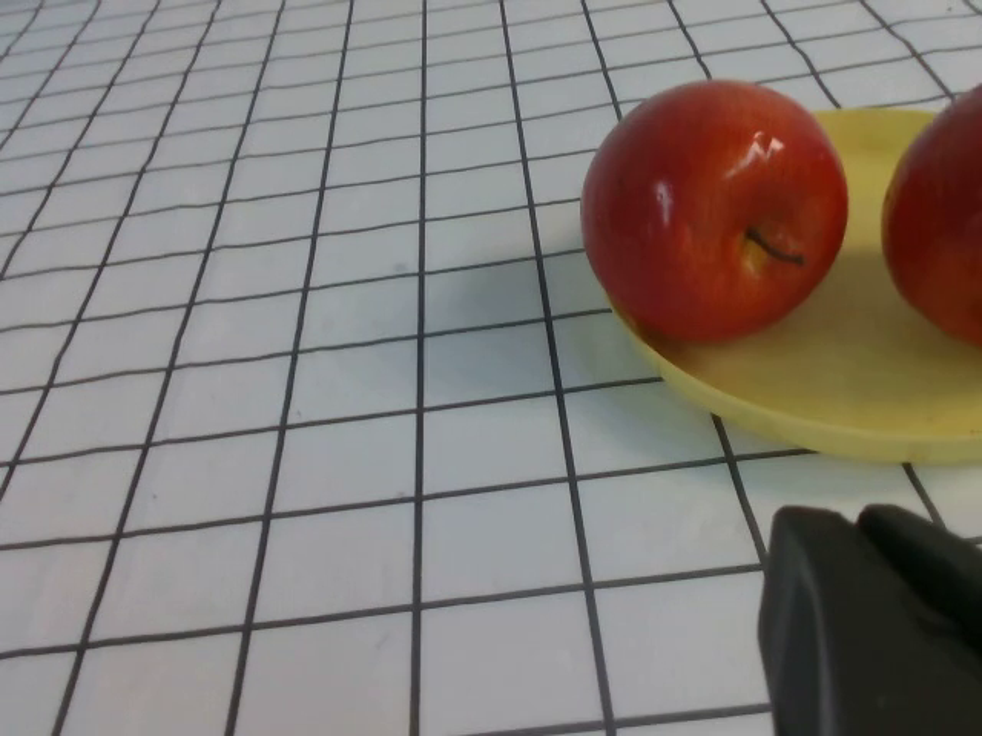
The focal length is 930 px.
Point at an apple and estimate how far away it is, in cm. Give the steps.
Pixel: (714, 206)
Endpoints: (598, 281), (827, 138)
Apparent size = √((827 − 598)² + (281 − 138)²) = 270 px
Physical size ≈ 8.0 cm
Depth = focal length × physical size / apparent size = 930 × 8.0 / 270 = 27.6 cm
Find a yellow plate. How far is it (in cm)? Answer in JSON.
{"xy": [853, 376], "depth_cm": 30.0}
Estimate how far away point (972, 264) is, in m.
0.261
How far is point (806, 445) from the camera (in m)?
0.271
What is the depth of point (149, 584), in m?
0.279
